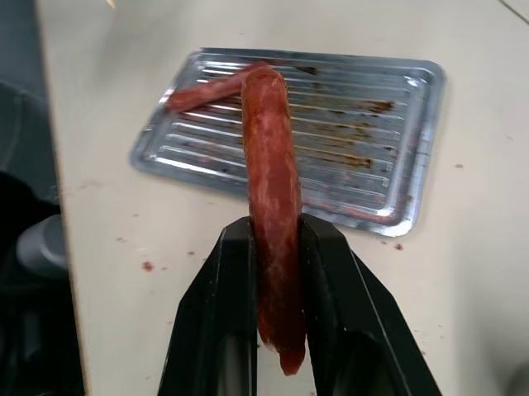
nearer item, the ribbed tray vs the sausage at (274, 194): sausage
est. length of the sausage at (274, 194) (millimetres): 89
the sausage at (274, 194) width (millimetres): 12
